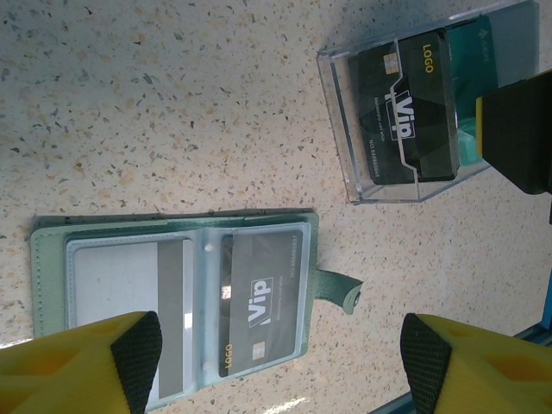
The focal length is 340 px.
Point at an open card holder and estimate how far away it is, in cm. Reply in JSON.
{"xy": [52, 259], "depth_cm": 14.6}
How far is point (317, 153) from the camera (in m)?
0.22
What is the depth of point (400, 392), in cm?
32.4
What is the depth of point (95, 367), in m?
0.06
